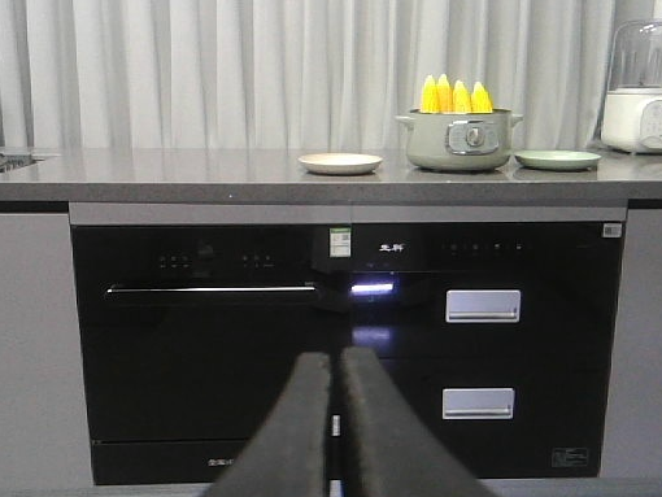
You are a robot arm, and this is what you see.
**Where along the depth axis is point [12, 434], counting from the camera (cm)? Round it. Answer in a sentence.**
From the viewpoint of this photo, point [12, 434] is 143 cm away.

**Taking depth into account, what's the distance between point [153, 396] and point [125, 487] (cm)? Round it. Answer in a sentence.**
distance from point [153, 396] to point [125, 487] is roughly 24 cm

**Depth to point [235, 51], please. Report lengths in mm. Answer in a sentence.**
The camera is separated from point [235, 51] by 1837 mm.

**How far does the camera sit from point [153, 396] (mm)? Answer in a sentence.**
In camera coordinates, point [153, 396] has a depth of 1423 mm.

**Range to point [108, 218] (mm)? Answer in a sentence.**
Point [108, 218] appears at a camera distance of 1323 mm.

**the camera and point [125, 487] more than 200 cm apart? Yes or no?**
no

